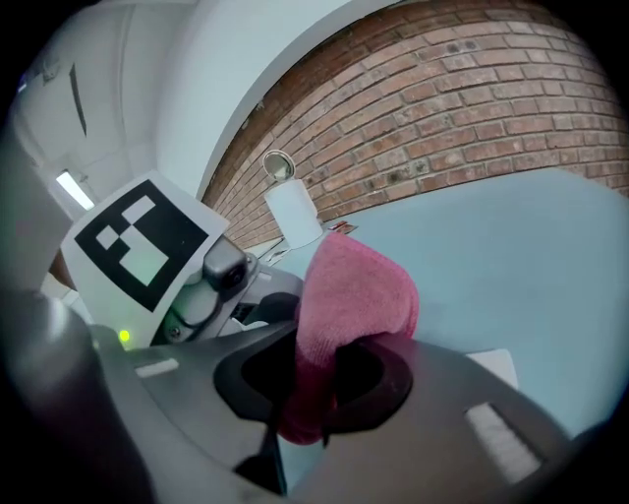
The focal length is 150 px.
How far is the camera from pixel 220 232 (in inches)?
3.05

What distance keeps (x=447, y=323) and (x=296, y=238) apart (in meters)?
0.449

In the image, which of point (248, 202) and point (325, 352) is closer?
point (325, 352)

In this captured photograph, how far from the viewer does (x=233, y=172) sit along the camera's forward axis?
864mm

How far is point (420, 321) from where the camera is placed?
11.7 cm

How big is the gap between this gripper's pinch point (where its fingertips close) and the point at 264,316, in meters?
0.041

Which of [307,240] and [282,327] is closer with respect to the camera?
[282,327]

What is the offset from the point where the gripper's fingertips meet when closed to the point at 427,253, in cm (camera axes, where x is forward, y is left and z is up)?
(8.5, -17.1, 4.4)

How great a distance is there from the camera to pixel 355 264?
99mm

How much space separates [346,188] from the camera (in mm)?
566

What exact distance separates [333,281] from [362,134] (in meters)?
0.550

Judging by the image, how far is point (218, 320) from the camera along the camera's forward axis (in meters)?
0.075

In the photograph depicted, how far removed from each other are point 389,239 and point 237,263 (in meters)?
0.279

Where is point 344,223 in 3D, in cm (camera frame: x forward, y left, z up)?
(50.9, -9.7, 8.1)

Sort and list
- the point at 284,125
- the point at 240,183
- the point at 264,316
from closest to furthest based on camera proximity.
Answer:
the point at 264,316
the point at 284,125
the point at 240,183

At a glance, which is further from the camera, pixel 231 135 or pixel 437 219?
pixel 231 135

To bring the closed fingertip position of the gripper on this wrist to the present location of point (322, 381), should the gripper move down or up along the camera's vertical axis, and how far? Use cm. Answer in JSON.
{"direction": "down", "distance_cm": 2.7}

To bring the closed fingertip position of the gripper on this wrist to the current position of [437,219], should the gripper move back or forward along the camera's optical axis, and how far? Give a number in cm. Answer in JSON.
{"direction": "forward", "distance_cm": 14.8}

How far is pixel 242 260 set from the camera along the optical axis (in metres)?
0.079

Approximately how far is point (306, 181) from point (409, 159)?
16.79 inches

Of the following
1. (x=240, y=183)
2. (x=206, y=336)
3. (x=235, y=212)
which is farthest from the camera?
(x=235, y=212)

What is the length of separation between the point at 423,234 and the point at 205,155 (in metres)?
1.157

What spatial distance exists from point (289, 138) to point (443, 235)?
67.5 centimetres

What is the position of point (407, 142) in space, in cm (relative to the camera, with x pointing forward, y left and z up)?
(37.3, -28.9, 33.5)

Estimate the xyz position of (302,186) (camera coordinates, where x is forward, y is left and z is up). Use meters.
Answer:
(0.525, 0.054, 0.224)

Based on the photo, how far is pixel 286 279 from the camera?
12.4 cm

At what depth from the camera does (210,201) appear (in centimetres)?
123.9
